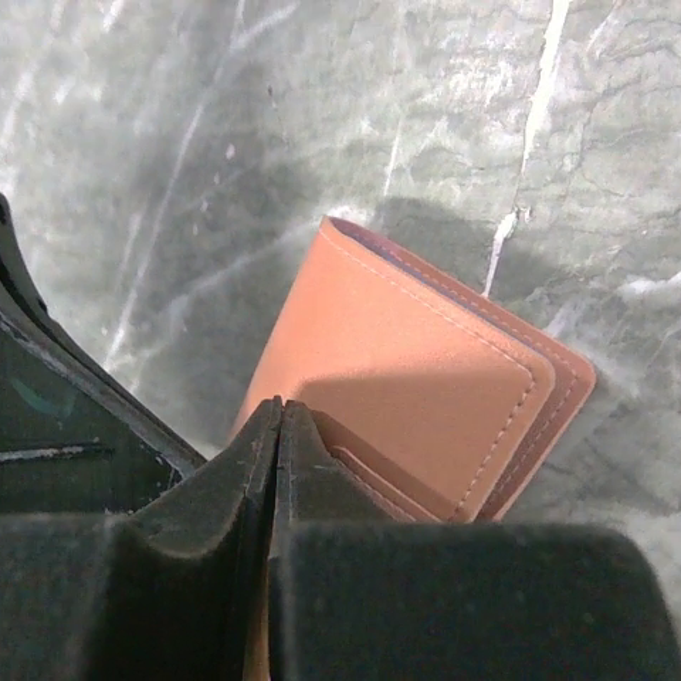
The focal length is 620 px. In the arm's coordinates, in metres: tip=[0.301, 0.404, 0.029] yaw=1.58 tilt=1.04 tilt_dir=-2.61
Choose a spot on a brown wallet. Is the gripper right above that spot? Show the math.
Brown wallet: at (444, 390)
Where the gripper would land: (348, 404)
Offset right in the picture ≈ 0.044 m
Offset up in the picture ≈ 0.010 m
Picture right, in the arm's axes = (cos(yaw), sin(yaw)) = (cos(1.58), sin(1.58)) = (-0.009, 1.000)
Picture up, in the arm's axes = (-sin(yaw), cos(yaw)) = (-1.000, -0.009)
Move = offset right × picture right + offset up × picture up = 0.044 × (-0.009, 1.000) + 0.010 × (-1.000, -0.009) = (-0.010, 0.044) m
Goal = tip + move = (0.301, 0.404) + (-0.010, 0.044) = (0.291, 0.448) m
Length of the move = √((-0.010)² + 0.044²) = 0.045 m
Lined up (within 0.02 m)? 0.045 ≥ 0.02, so no
